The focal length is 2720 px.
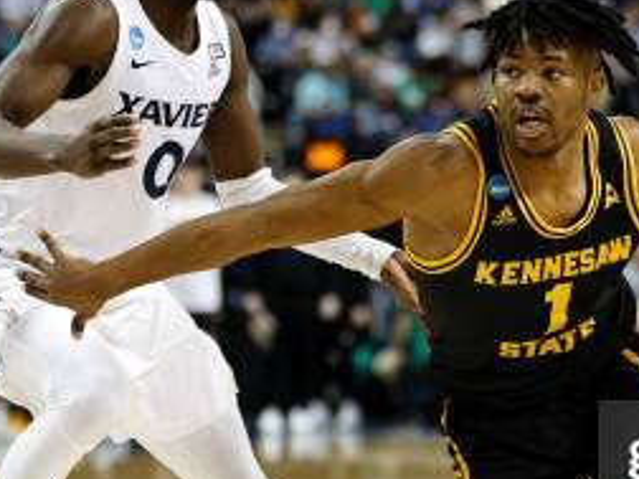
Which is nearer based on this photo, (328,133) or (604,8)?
(604,8)

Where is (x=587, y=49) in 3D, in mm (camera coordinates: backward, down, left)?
(-6278, -440, -618)

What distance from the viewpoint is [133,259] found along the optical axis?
6.08 m

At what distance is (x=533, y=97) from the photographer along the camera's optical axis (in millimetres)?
6180

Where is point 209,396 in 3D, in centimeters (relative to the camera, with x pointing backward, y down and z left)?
(-684, 39, 28)

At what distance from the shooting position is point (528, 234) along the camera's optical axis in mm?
6204

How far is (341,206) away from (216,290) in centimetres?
1265

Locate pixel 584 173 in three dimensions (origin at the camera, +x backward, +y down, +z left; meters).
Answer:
(-6.34, -0.15, -0.62)

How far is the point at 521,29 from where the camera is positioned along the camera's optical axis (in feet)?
20.4

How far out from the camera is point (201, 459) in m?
6.86

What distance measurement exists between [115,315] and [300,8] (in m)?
19.3

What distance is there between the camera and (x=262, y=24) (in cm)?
2557

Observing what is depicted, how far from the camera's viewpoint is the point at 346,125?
23486 millimetres

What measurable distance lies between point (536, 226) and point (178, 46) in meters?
1.27

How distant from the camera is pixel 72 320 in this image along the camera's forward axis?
21.1 ft

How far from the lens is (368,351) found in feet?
72.2

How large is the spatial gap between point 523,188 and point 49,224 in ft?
4.39

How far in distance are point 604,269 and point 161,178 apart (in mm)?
1272

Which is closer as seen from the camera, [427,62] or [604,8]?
[604,8]

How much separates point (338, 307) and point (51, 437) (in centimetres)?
1486

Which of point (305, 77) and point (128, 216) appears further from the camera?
point (305, 77)
